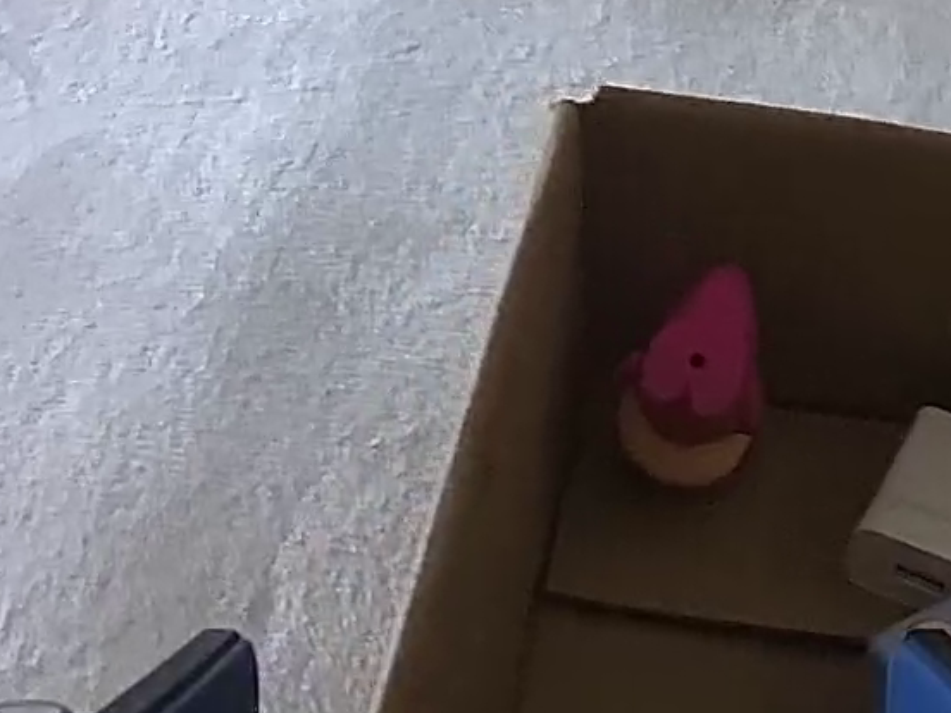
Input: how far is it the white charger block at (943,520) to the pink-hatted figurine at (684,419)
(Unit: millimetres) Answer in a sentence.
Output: Measured in 3D, the distance from the white charger block at (943,520) to the pink-hatted figurine at (684,419) is 65 millimetres.
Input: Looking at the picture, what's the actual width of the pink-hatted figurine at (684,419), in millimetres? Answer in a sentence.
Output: The pink-hatted figurine at (684,419) is approximately 29 millimetres in width.
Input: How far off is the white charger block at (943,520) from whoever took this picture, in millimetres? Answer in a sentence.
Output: The depth of the white charger block at (943,520) is 279 millimetres.
